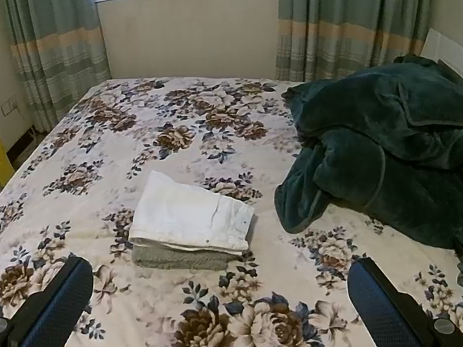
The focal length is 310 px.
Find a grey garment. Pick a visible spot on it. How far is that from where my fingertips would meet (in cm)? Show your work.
Where the fingertips would meet: at (222, 252), depth ≈ 12.9 cm
Grey garment: at (179, 260), depth ≈ 75.0 cm
Forward = object depth - fingertip depth = 75.0 - 12.9 = 62.1 cm
Right of the fingertips ≈ -10.3 cm
Down from the fingertips ≈ 19.6 cm
Distance = sqrt(forward^2 + right^2 + down^2) = sqrt(62.1^2 + (-10.3)^2 + 19.6^2) = 65.9 cm
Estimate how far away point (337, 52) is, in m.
1.576
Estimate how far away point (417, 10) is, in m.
1.288
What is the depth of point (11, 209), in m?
0.949
